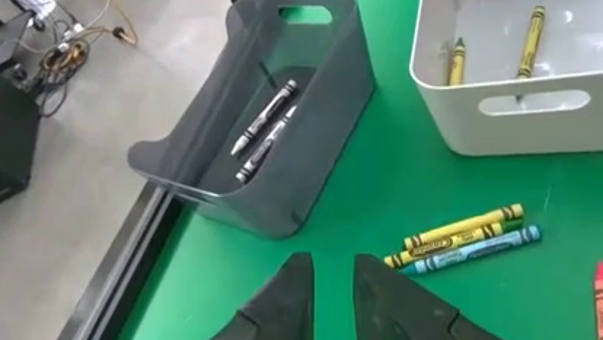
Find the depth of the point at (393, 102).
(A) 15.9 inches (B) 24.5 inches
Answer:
(A)
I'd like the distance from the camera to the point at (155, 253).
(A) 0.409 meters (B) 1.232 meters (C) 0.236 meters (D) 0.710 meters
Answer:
(A)
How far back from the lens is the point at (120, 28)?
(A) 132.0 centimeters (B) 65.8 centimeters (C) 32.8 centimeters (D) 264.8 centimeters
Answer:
(D)
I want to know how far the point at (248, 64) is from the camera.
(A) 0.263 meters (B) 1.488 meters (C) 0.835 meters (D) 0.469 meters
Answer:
(D)
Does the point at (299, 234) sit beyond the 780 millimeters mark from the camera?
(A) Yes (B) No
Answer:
(B)
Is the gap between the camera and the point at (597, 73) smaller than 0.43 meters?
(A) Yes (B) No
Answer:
(A)
